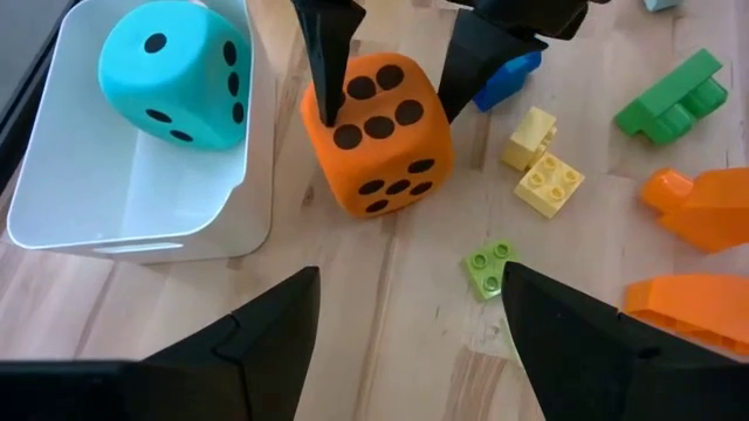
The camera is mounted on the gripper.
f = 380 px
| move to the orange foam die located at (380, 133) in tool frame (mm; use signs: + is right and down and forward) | -9, -25, 122 |
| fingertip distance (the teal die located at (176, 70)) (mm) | 223 |
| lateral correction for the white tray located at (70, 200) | left |
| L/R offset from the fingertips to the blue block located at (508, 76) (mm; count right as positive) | 85 |
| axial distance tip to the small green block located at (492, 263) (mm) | 121 |
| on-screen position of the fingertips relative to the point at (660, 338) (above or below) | above |
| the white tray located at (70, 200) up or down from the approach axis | down |
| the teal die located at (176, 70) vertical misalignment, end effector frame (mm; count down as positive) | -60 |
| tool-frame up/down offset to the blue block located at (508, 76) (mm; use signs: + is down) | -56 |
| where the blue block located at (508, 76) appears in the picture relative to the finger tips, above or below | above |
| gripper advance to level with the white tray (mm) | 154 |
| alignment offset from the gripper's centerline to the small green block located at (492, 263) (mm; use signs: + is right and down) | 63, 57 |
